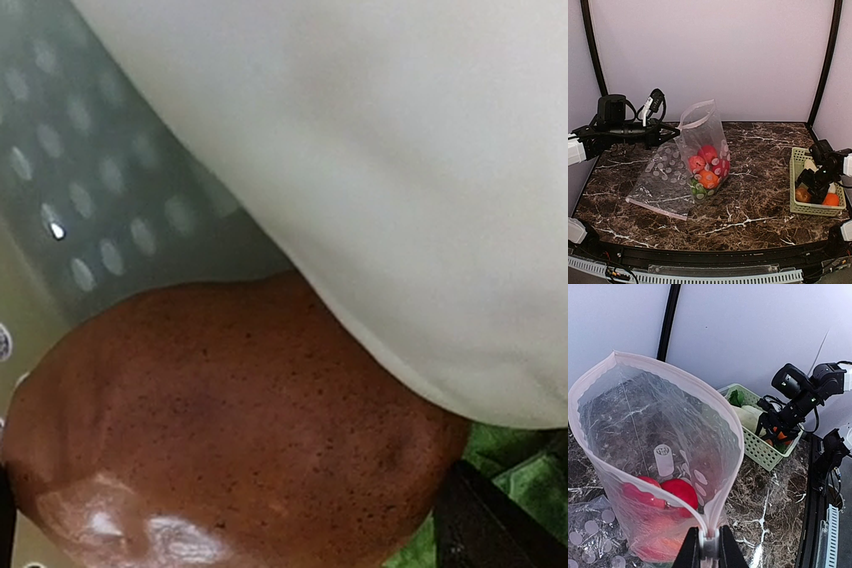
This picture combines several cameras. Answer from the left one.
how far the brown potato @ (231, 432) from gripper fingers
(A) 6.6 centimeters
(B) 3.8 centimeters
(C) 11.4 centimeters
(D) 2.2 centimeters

D

